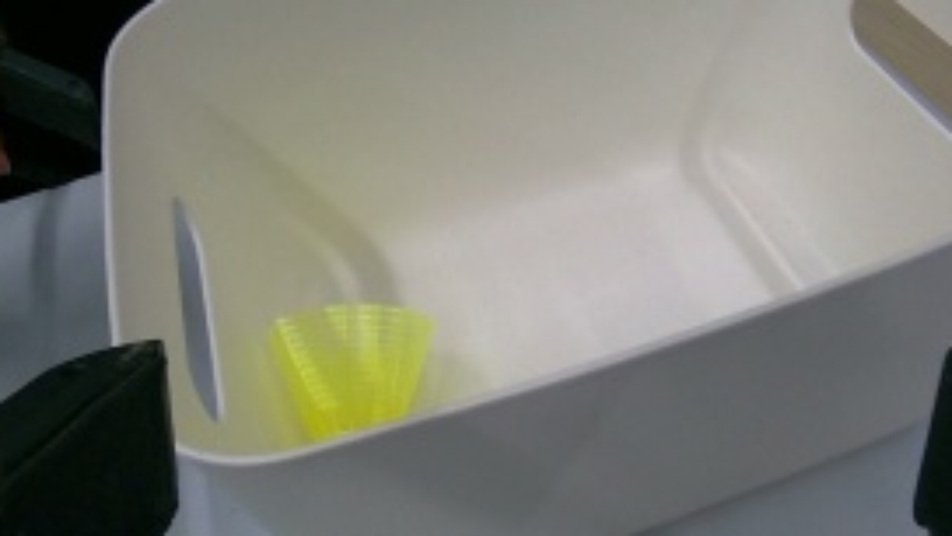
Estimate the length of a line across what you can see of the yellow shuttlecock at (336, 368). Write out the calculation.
Physical size ≈ 5.8 cm
Edge pixels: (287, 382), (429, 343)
Size in the image = sqrt((429 - 287)^2 + (382 - 343)^2) = 147 px
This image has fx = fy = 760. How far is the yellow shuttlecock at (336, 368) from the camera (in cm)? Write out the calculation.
Depth = focal length * physical size / size in the image = 760 * 5.8 / 147 = 30.0 cm
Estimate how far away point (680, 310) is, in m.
0.326
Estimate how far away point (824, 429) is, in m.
0.236
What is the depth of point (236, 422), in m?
0.223
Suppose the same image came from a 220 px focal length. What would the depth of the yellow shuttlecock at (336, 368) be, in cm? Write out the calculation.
Depth = focal length * physical size / size in the image = 220 * 5.8 / 147 = 8.7 cm
